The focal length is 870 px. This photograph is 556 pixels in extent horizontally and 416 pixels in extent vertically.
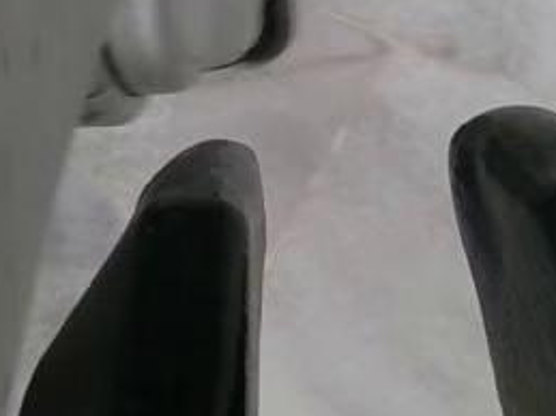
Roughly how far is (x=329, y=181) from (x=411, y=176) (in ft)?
0.201

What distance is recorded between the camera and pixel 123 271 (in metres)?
0.071

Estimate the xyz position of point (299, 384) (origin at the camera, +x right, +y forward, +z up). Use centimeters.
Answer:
(1.6, 71.9, -14.1)

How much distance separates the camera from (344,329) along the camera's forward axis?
0.702 meters

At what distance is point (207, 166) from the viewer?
0.086 meters

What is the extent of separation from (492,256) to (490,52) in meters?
0.556

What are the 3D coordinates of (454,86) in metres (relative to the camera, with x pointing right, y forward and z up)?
(0.127, 0.627, 0.089)

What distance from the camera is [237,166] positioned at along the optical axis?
8.8 centimetres

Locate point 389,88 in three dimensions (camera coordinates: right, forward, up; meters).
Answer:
(0.080, 0.624, 0.087)

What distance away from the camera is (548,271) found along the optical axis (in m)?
0.074

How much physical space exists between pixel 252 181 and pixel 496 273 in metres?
0.026

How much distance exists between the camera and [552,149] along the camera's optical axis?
0.086 metres

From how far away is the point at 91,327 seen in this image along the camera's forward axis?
6.7 cm

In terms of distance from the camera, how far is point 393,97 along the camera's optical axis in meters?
0.627

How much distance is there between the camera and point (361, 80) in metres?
0.620
